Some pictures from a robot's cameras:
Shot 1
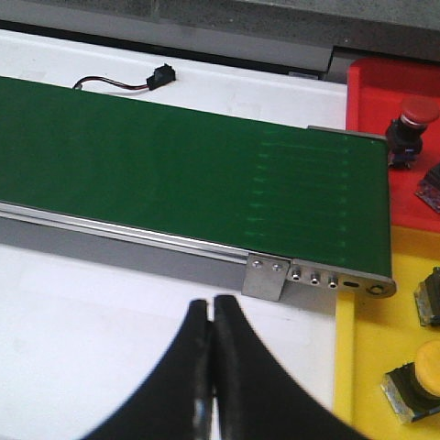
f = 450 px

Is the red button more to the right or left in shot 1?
right
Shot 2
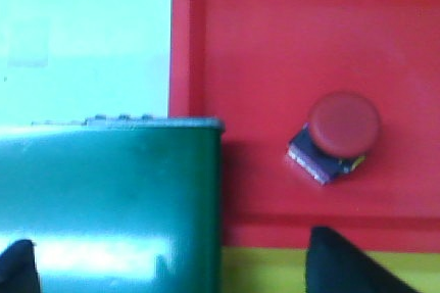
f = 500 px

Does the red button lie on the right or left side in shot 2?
right
